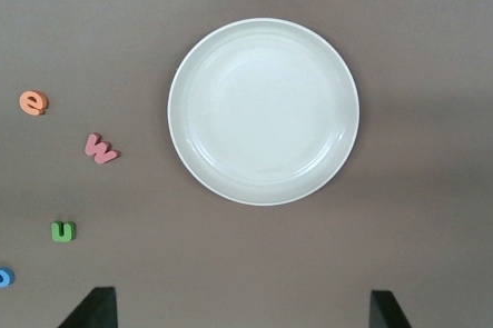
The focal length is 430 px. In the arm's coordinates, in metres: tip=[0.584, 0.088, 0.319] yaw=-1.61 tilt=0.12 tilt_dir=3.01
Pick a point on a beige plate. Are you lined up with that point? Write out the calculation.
Beige plate: at (262, 112)
Going straight down, the gripper lands at: (265, 131)
Gap right in the picture ≈ -0.003 m
Gap up in the picture ≈ 0.020 m
Picture right, in the arm's axes = (cos(yaw), sin(yaw)) = (cos(-1.61), sin(-1.61)) = (-0.039, -0.999)
Picture up, in the arm's axes = (-sin(yaw), cos(yaw)) = (0.999, -0.039)
Move = gap right × picture right + gap up × picture up = -0.003 × (-0.039, -0.999) + 0.020 × (0.999, -0.039) = (0.020, 0.002) m
New position = tip + move = (0.584, 0.088) + (0.020, 0.002) = (0.604, 0.090) m
Distance to move = √(0.020² + 0.002²) = 0.02010 m
Lined up (within 0.02 m)? 0.02010 ≥ 0.02, so no
